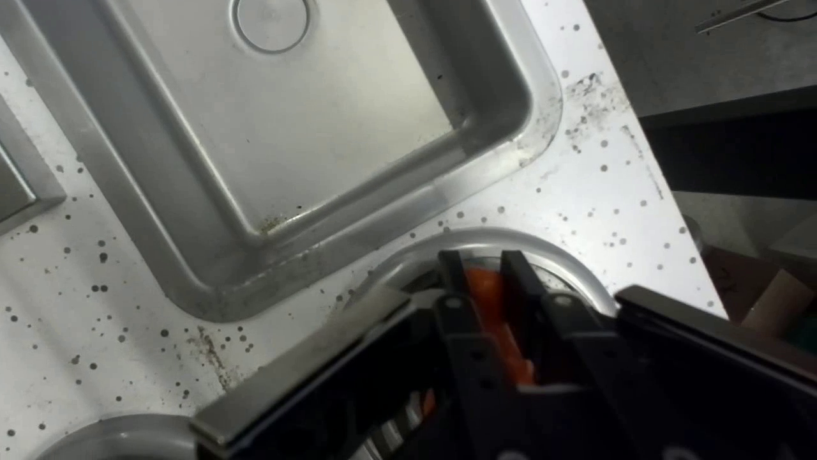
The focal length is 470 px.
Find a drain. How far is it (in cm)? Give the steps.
Location: (270, 21)
Edge pixels: (235, 26), (307, 26)
Apparent size = 307 - 235 = 72 px
True size ≈ 3.9 cm
Distance from the camera = focal length · true size / apparent size = 470 · 3.9 / 72 = 25.5 cm
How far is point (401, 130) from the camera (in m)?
0.268
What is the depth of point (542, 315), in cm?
12.6
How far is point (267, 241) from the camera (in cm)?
26.6
